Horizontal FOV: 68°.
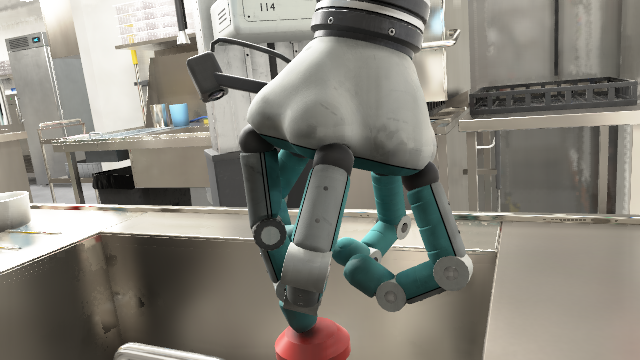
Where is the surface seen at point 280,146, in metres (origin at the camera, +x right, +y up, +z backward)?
(-0.020, 0.017, -0.241)

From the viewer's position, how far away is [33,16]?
22.438 ft

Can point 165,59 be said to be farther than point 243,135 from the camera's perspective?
Yes

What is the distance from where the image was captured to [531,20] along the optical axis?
2142 millimetres

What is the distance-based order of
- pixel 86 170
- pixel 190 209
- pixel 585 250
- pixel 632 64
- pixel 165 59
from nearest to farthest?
pixel 585 250 < pixel 190 209 < pixel 632 64 < pixel 165 59 < pixel 86 170

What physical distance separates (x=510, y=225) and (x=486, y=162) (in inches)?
70.75

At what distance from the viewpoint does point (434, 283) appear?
0.234 m

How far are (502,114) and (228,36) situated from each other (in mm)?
1080

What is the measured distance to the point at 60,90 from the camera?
240.87 inches

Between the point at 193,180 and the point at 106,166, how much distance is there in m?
1.669

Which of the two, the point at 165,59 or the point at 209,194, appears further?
the point at 165,59

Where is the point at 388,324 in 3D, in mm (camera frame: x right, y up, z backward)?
(71, -151, -490)

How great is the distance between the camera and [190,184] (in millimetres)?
2070

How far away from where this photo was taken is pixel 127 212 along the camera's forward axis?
72.1cm

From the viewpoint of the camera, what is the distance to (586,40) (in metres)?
2.077

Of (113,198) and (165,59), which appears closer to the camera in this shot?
(113,198)

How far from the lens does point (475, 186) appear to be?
1.597 metres

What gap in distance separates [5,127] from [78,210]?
723.9 cm

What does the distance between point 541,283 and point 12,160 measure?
4021mm

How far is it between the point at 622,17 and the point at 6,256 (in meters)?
2.322

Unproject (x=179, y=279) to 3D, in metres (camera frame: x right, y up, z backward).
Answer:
(-0.177, -0.125, -0.593)

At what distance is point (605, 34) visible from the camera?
2.044 m

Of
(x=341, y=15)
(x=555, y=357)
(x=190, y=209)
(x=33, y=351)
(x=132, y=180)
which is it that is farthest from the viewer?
(x=132, y=180)
